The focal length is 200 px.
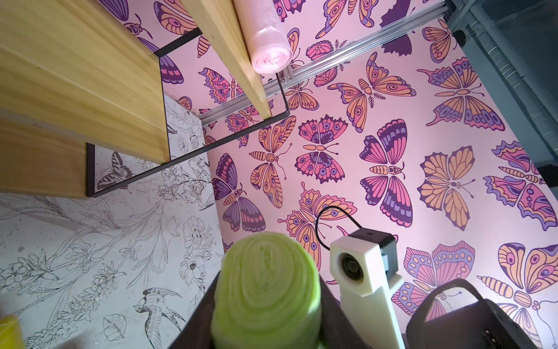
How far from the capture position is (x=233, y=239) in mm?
741

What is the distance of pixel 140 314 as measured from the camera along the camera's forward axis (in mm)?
363

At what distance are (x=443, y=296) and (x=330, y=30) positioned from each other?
817mm

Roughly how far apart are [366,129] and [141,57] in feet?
2.123

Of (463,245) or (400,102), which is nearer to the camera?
(463,245)

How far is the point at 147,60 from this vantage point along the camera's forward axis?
1.069 ft

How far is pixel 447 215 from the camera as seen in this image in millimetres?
568

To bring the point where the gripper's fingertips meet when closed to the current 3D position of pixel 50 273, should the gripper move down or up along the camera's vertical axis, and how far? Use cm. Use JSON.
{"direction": "down", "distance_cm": 8.3}

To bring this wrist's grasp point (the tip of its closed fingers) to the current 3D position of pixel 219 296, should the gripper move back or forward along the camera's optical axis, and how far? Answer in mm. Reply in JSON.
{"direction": "back", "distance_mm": 23}

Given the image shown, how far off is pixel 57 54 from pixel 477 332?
17.72 inches

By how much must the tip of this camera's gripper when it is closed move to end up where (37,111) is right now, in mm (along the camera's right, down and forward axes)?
(-200, -98, 72)

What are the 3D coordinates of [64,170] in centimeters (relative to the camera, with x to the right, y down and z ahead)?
(-32.8, -0.1, 31.3)

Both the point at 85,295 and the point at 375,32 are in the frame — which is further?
the point at 375,32

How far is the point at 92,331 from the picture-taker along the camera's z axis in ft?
0.958

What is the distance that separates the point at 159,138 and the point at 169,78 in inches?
17.57

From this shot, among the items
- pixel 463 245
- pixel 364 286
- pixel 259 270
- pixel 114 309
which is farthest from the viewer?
pixel 463 245

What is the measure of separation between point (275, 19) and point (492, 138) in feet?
2.396

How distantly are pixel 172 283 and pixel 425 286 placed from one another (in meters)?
0.678

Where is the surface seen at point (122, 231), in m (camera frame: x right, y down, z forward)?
(-0.286, 0.109, 0.381)

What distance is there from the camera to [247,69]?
19.6 cm

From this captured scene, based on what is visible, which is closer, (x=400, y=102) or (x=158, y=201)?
(x=158, y=201)

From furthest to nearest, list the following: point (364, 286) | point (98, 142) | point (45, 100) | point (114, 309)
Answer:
point (114, 309) → point (98, 142) → point (45, 100) → point (364, 286)

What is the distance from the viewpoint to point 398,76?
67.3cm

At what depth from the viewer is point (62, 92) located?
0.190 m

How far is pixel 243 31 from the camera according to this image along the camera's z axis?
23.0 cm

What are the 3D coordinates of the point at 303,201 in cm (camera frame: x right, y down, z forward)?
(11.9, 10.1, 69.0)

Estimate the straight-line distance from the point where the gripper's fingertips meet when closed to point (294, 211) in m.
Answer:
0.611
